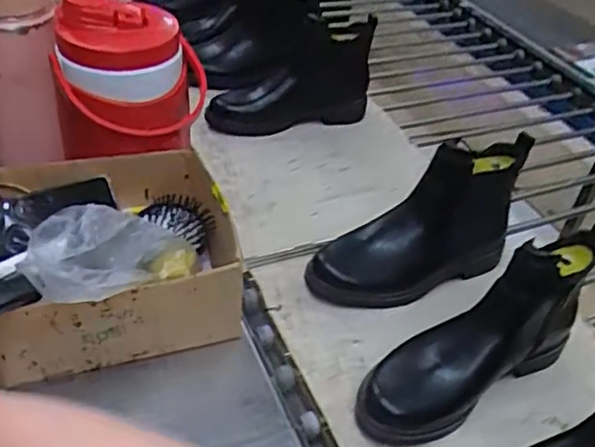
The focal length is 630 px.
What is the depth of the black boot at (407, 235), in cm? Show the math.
Edge pixels: (338, 305), (531, 136)
Physical span ≈ 29.5 cm
Span in pixels = √((531 - 338)² + (305 - 136)²) = 257 px
Distance = focal length × physical span / span in pixels = 630 × 29.5 / 257 = 72.3 cm
